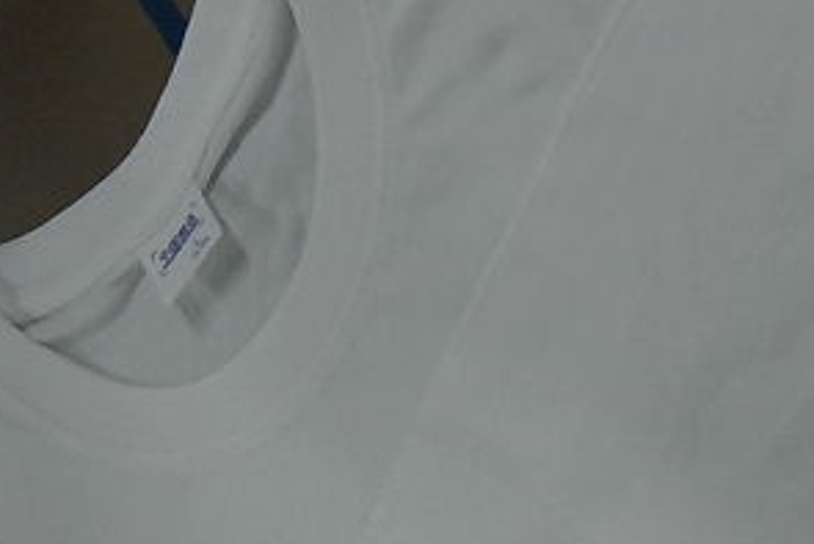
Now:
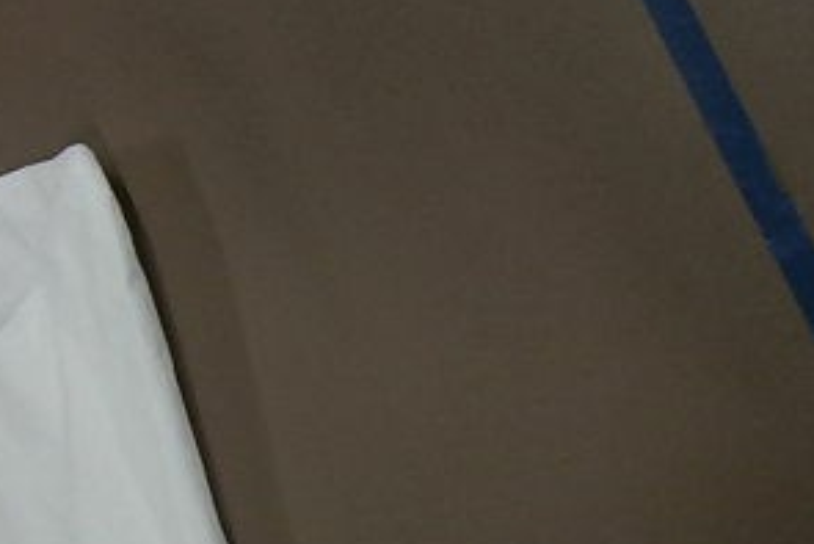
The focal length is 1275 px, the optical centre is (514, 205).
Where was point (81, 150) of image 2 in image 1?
out of view
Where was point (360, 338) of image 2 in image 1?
out of view
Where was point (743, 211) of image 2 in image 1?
out of view
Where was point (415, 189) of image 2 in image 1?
out of view
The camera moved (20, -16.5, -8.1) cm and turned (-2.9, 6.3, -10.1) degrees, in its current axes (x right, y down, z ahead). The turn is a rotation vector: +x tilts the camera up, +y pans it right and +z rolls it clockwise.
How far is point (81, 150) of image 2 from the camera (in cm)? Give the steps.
Match in image 1: out of view, so can't triangulate
Estimated depth: about 37.3 cm
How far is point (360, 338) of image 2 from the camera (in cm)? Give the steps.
Match in image 1: out of view, so can't triangulate
Estimated depth: about 34.5 cm
